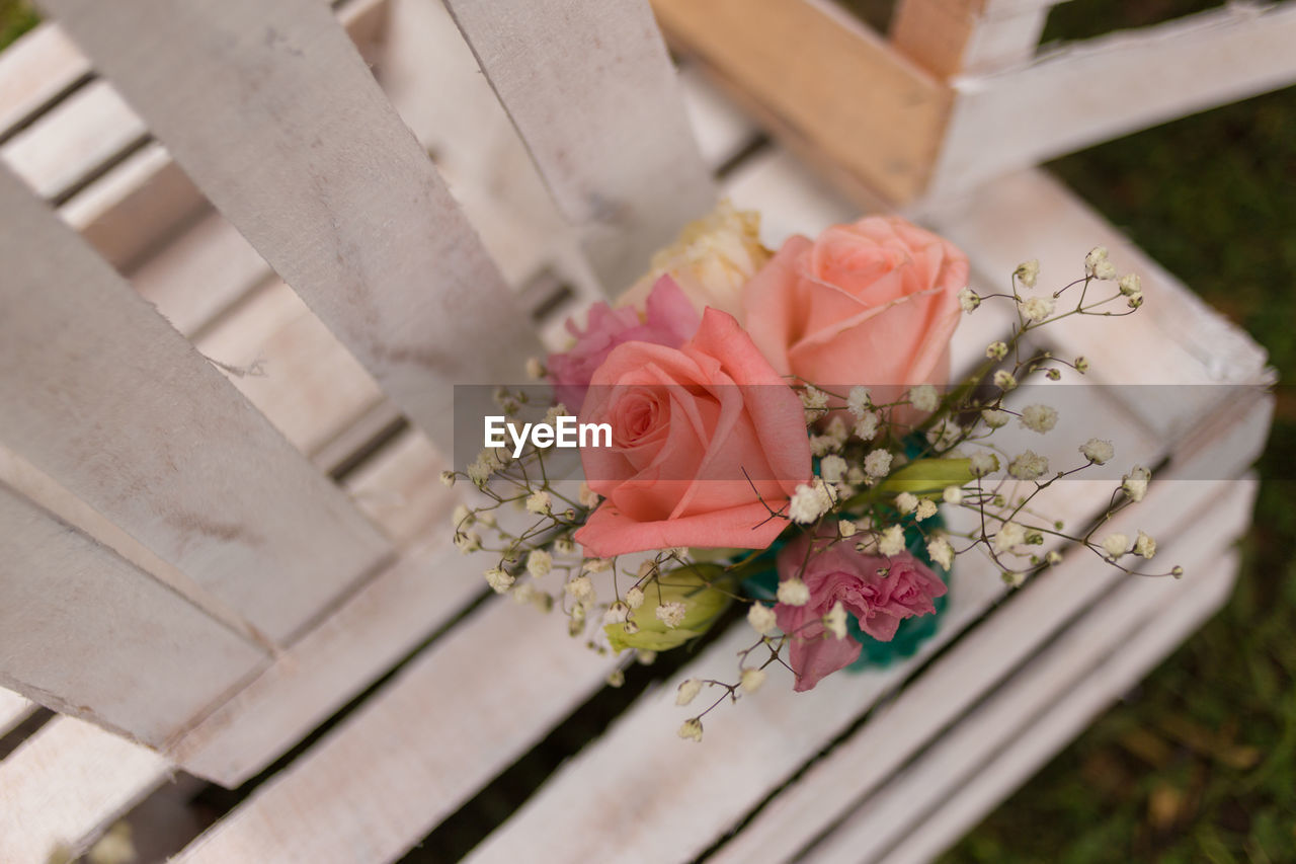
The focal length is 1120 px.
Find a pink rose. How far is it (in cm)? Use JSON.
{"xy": [693, 444], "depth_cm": 33.2}
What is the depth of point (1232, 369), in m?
0.470
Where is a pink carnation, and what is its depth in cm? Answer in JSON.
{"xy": [855, 596], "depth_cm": 34.3}
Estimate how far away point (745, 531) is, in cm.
32.6
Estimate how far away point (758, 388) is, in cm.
32.5
